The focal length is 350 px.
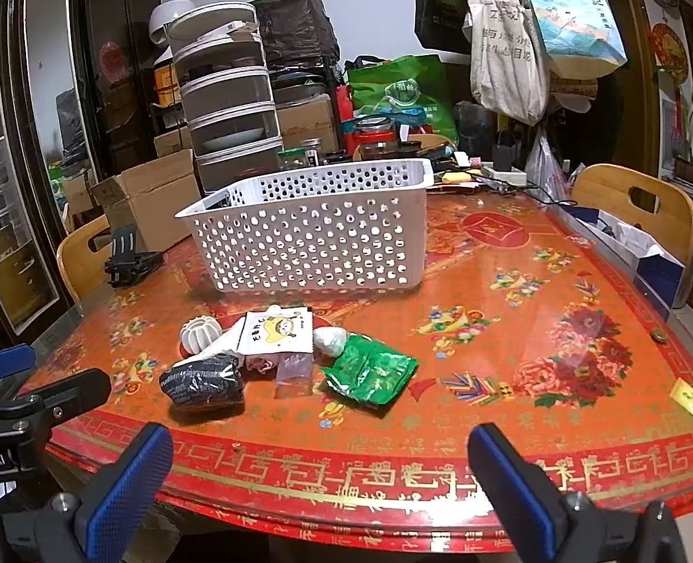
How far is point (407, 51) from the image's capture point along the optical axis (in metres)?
1.458

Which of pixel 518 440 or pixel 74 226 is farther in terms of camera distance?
pixel 74 226

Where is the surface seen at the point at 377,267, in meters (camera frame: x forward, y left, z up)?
(0.388, -0.034, 0.016)

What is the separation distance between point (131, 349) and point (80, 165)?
1725 mm

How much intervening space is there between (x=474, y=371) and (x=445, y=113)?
4.567ft

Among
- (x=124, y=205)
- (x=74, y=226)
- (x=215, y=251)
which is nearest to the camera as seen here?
(x=215, y=251)

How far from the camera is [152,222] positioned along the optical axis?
2.209ft

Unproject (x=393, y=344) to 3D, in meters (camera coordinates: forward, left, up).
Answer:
(0.327, -0.045, -0.059)

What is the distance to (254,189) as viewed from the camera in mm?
588

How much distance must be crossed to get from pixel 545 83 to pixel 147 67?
1.489 m

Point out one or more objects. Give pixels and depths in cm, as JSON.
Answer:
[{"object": "white basket", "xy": [319, 234], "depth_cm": 37.5}]

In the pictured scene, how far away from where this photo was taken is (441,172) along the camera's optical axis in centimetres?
82.8

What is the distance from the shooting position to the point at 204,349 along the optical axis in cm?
31.0

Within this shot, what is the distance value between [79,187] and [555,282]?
2.120m

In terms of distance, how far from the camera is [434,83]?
131.0 centimetres

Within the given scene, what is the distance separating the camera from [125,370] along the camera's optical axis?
0.338m

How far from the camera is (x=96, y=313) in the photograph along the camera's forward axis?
1.596 feet

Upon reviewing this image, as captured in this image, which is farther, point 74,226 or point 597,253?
point 74,226
